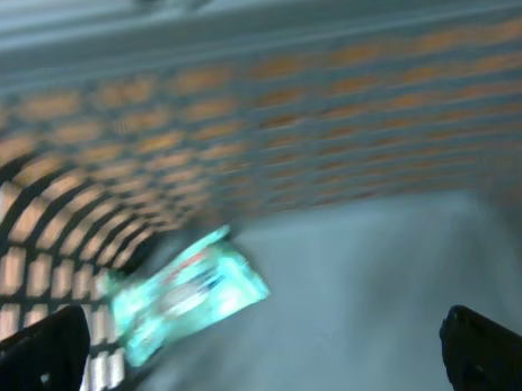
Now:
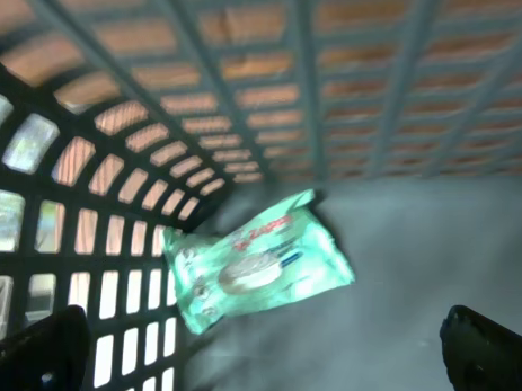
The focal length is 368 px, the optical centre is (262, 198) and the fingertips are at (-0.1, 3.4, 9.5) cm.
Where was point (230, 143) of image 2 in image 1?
[152, 196]
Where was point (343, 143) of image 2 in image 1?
[246, 188]
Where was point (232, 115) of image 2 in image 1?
[149, 175]
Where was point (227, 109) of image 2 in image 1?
[144, 172]
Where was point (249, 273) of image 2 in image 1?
[177, 302]
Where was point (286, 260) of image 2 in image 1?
[207, 287]
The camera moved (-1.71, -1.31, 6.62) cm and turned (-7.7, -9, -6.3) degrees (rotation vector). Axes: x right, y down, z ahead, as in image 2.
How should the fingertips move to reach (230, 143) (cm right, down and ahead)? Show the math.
Match in image 1: (152, 196)
Lens distortion: small
Corrected for the turn = (152, 196) rotated by (7.7, 9, 6.3) degrees = (215, 138)
Disparity in x = 215 - 230 = -15 px
Pixels from centre = 215 - 262 = -47 px
Depth = (focal length * move right - pixels from centre * move ahead) / disparity = (368 * (-1.71) - (-47) * 6.62) / (-15) = (-629.28 - (-311.14)) / (-15) = -318.14 / (-15) = 21.2 cm
Right of the camera = (x - centre x) * depth / focal length = (230 - 262) * 21.2 / 368 = -1.8 cm
Down from the camera = (y - centre y) * depth / focal length = (143 - 198) * 21.2 / 368 = -3.2 cm
Offset = (right, down, depth) - fingertips = (-1.8, -3.2, 21.2) - (-0.1, 3.4, 9.5) = (-1.7, -6.6, 11.7) cm
Would closing now pinch that exact spot? no
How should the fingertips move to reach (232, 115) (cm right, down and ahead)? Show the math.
Match in image 1: (149, 175)
Lens distortion: small
Corrected for the turn = (149, 175) rotated by (7.7, 9, 6.3) degrees = (214, 117)
Disparity in x = 214 - 232 = -18 px
Pixels from centre = 214 - 262 = -48 px
Depth = (focal length * move right - pixels from centre * move ahead) / disparity = (368 * (-1.71) - (-48) * 6.62) / (-18) = (-629.28 - (-317.76)) / (-18) = -311.52 / (-18) = 17.3 cm
Right of the camera = (x - centre x) * depth / focal length = (232 - 262) * 17.3 / 368 = -1.4 cm
Down from the camera = (y - centre y) * depth / focal length = (115 - 198) * 17.3 / 368 = -3.9 cm
Offset = (right, down, depth) - fingertips = (-1.4, -3.9, 17.3) - (-0.1, 3.4, 9.5) = (-1.3, -7.3, 7.8) cm
Would closing now pinch that exact spot? no
